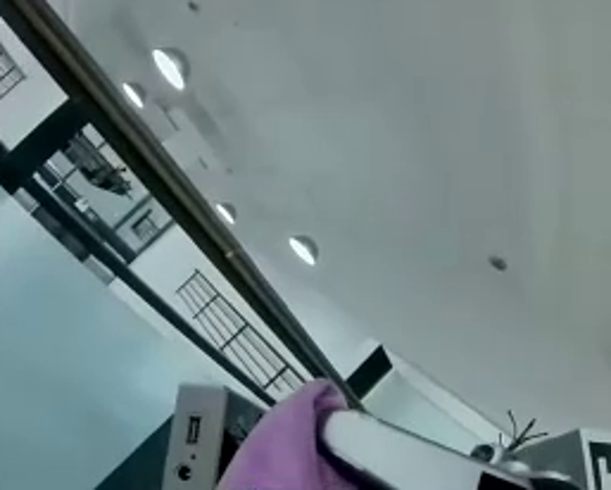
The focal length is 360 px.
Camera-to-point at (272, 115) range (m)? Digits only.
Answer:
4.57
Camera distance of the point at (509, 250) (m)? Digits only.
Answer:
3.43
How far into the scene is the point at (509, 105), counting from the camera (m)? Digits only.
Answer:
2.63
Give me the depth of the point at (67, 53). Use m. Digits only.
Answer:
0.52
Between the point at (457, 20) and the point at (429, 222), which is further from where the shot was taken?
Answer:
point at (429, 222)
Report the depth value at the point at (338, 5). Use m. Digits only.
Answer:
2.99
